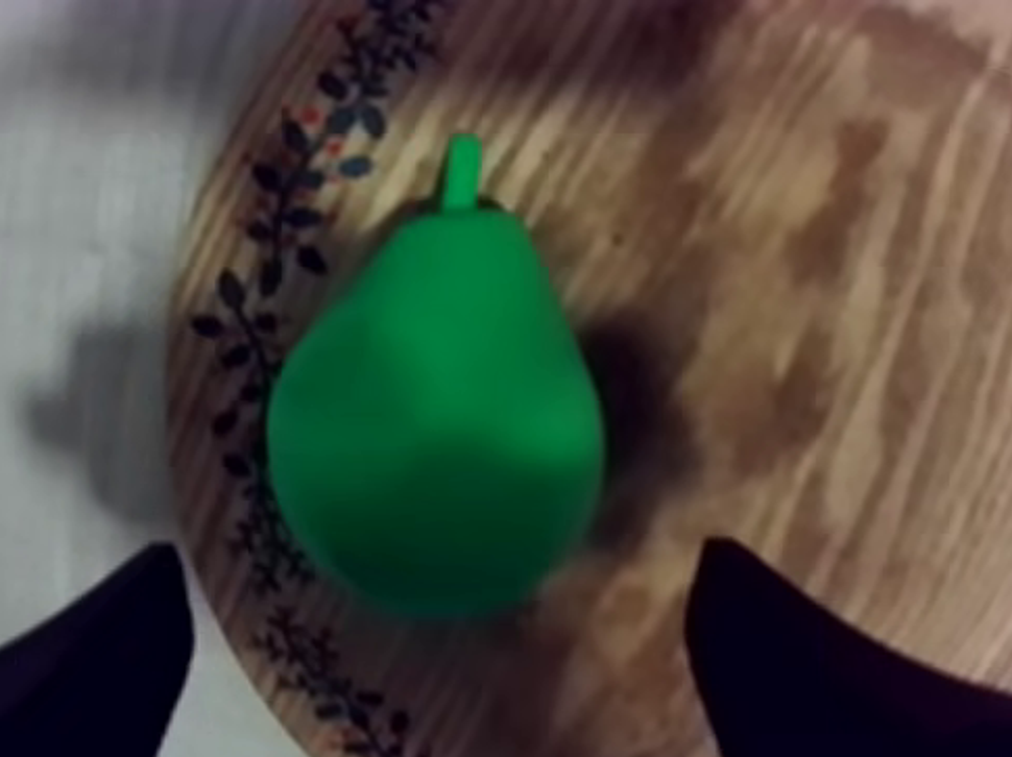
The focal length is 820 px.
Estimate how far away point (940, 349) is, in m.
0.178
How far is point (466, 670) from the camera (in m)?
0.197
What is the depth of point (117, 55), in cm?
16.8
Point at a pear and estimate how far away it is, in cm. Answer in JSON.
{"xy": [437, 428], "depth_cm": 13.2}
